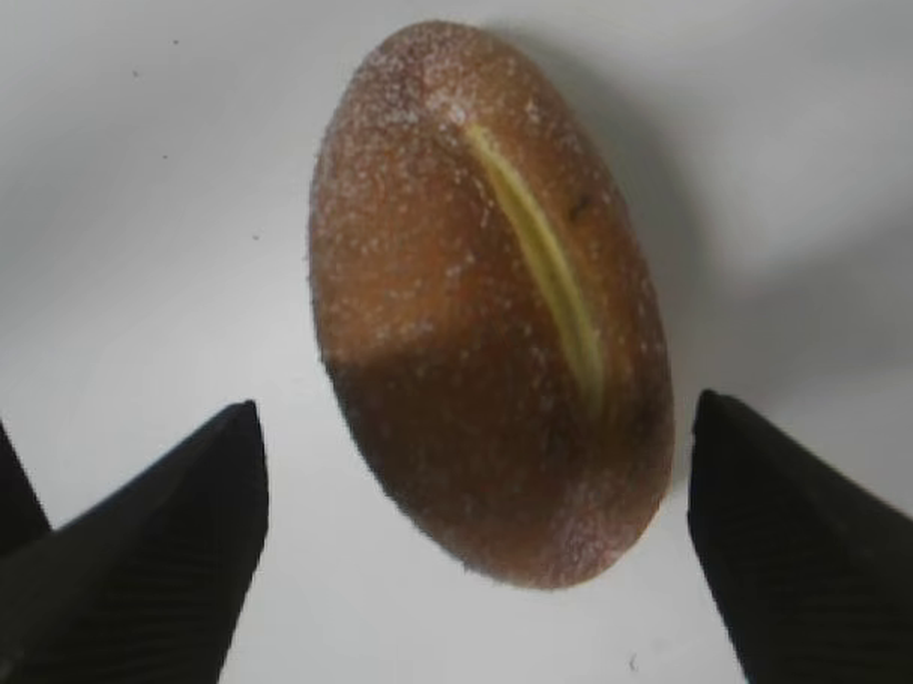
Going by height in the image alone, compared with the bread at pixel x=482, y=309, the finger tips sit lower.
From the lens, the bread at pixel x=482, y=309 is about 4.3 inches away.
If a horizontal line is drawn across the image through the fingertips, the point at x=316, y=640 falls below it.
